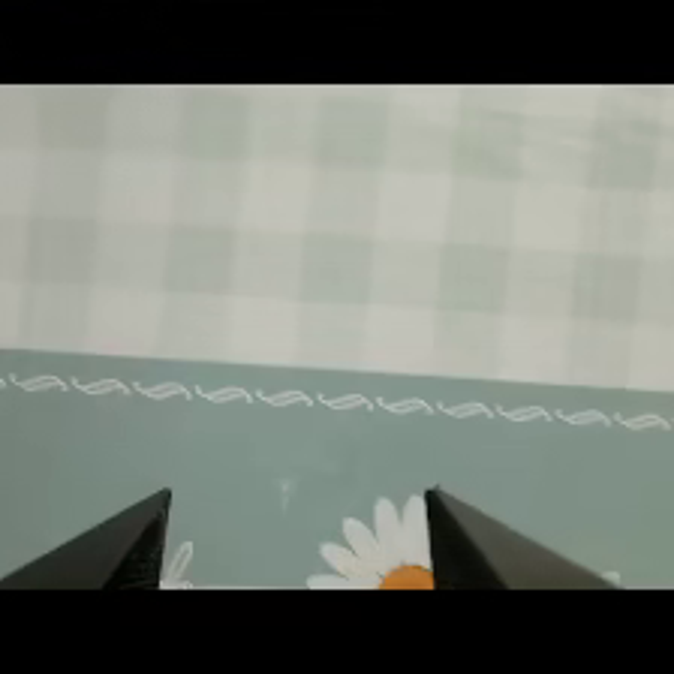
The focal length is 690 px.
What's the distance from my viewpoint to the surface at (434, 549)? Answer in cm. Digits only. 18.8
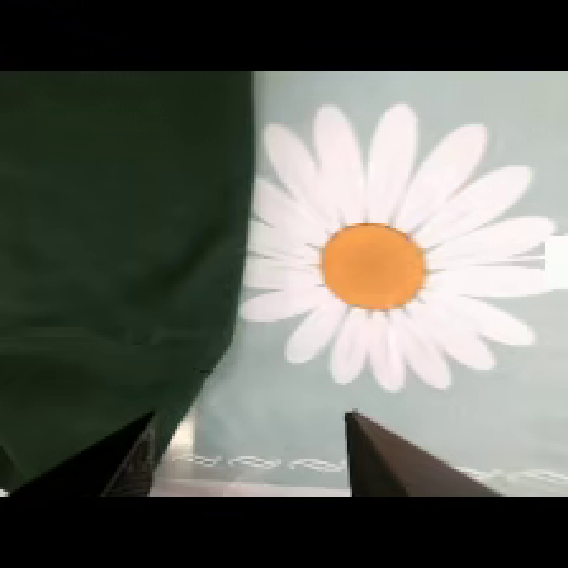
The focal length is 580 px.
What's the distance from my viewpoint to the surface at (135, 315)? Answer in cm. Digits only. 27.1
